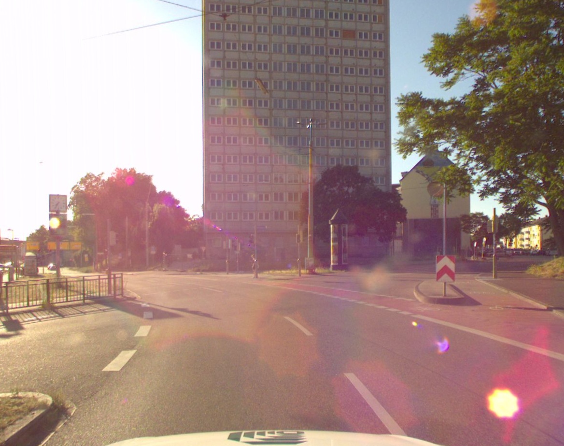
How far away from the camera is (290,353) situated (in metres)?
7.20

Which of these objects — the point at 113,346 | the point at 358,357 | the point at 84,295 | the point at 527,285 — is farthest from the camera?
the point at 84,295

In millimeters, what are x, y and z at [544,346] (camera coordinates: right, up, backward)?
(4048, -1901, -7381)

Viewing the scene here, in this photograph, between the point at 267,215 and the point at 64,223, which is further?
the point at 267,215

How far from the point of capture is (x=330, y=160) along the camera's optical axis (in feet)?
233

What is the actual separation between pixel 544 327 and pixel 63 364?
27.8 feet

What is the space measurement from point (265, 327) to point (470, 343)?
4.11 m

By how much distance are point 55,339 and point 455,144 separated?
87.5ft

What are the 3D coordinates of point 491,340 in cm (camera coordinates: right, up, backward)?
(348, -194, -790)

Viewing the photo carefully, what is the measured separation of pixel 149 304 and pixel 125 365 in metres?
9.07

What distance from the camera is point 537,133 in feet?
68.9

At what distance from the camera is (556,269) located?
24876 millimetres

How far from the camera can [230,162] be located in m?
68.0

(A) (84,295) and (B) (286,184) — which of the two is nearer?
(A) (84,295)

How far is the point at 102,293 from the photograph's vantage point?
2023 cm

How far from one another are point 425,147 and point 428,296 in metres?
18.0

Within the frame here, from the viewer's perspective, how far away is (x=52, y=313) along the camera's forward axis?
13.5 m

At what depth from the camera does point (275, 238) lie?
225 ft

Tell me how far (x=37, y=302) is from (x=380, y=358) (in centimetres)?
1474

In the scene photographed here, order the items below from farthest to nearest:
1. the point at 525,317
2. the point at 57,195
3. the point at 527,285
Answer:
the point at 57,195 > the point at 527,285 > the point at 525,317

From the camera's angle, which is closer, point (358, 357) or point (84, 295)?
point (358, 357)

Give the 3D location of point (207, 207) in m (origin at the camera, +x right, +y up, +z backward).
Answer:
(-10.75, 2.20, -66.42)

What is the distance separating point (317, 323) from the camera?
1041cm
